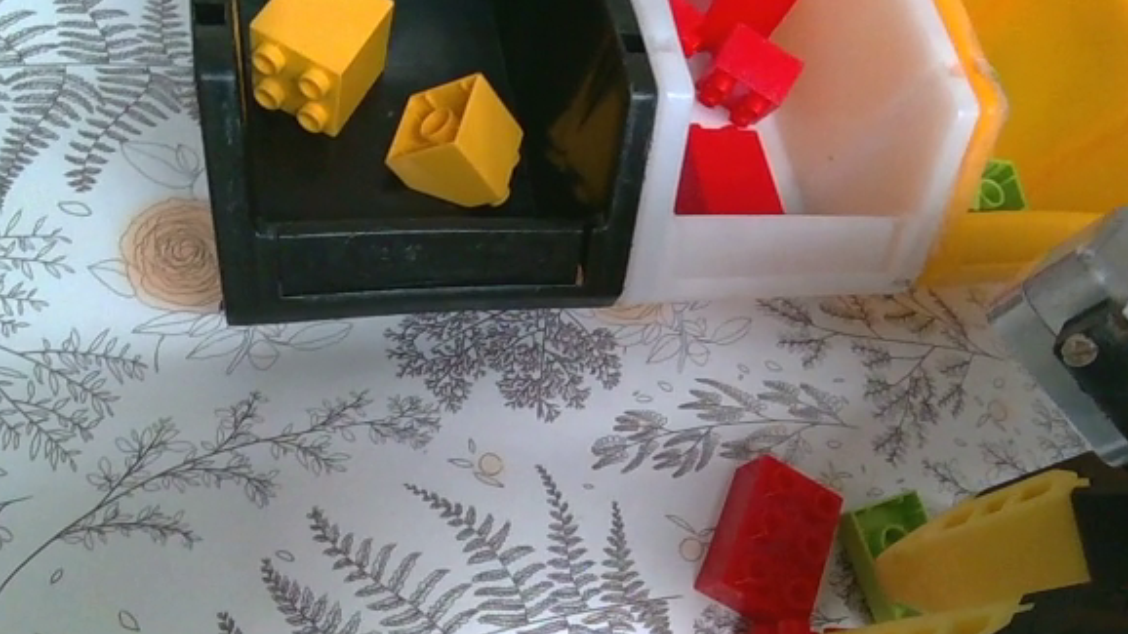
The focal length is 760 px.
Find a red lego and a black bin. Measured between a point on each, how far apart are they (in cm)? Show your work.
Red lego: at (775, 533), depth ≈ 23.9 cm
Black bin: at (322, 237), depth ≈ 20.5 cm
Gap across the image ≈ 15.9 cm
Depth gap = 23.9 - 20.5 = 3.4 cm
Distance = √(gap across the image² + depth gap²) = √(15.9² + 3.4²) = 16.3 cm
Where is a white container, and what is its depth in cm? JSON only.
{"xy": [865, 143], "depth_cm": 28.6}
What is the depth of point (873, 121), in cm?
28.1
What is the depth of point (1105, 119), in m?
0.318
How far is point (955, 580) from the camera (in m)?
0.223
